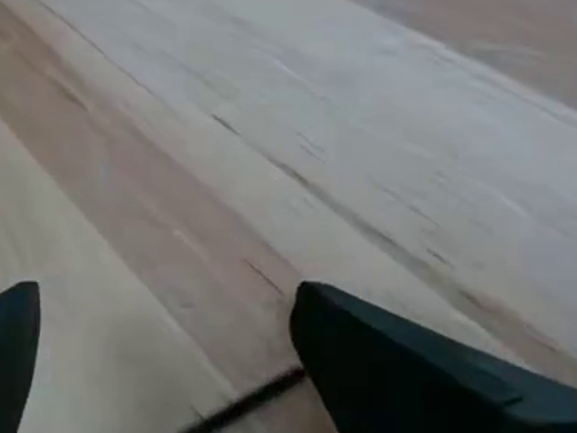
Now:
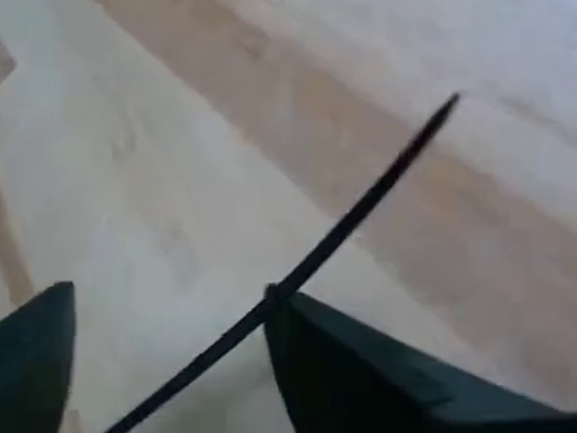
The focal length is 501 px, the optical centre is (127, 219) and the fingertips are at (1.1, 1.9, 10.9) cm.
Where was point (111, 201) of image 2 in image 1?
out of view
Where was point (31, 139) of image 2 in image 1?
out of view
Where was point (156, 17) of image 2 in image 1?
out of view
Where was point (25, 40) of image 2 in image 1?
out of view
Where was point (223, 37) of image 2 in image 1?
[48, 82]
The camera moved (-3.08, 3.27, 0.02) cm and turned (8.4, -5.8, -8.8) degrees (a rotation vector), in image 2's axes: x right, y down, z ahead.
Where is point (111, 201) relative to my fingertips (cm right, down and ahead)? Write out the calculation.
In image 1: out of view, so can't triangulate
Depth by eye: about 13.6 cm
Right of the camera = (x - centre x) * depth / focal length = (111 - 127) * 13.6 / 501 = -0.4 cm
Down from the camera = (y - centre y) * depth / focal length = (201 - 219) * 13.6 / 501 = -0.5 cm
Offset = (right, down, depth) - fingertips = (-0.4, -0.5, 13.6) - (1.1, 1.9, 10.9) = (-1.5, -2.4, 2.7) cm
Between the fingers? no
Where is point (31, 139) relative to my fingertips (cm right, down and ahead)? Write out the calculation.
In image 1: out of view, so can't triangulate
Depth by eye: about 16.5 cm
Right of the camera = (x - centre x) * depth / focal length = (31 - 127) * 16.5 / 501 = -3.2 cm
Down from the camera = (y - centre y) * depth / focal length = (139 - 219) * 16.5 / 501 = -2.6 cm
Offset = (right, down, depth) - fingertips = (-3.2, -2.6, 16.5) - (1.1, 1.9, 10.9) = (-4.3, -4.5, 5.6) cm
Between the fingers? no
